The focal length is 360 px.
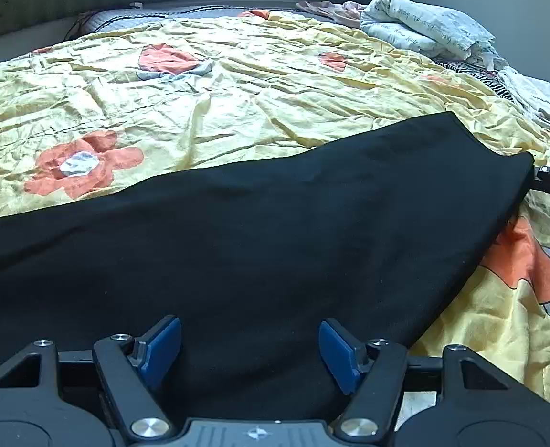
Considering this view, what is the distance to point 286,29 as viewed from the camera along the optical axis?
0.714 meters

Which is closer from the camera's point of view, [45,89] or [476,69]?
[45,89]

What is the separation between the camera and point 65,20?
104.5 centimetres

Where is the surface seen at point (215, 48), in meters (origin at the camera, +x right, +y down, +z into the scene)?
(-0.094, -0.285, 0.525)

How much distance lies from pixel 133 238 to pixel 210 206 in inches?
2.06

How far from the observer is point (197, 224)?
0.207m

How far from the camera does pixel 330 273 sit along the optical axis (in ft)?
0.621

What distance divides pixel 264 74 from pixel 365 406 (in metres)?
0.440

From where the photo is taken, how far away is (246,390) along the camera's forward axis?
0.439ft

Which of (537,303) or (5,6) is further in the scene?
(5,6)

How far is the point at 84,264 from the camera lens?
0.566 ft

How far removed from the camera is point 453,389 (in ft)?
0.224

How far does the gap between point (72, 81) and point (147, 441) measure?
0.480 m

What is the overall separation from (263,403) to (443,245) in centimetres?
15.3

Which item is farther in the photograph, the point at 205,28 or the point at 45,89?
the point at 205,28

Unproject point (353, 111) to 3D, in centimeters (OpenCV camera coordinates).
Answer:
(8.9, -12.7, 38.2)

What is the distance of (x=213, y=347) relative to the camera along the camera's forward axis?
0.146m
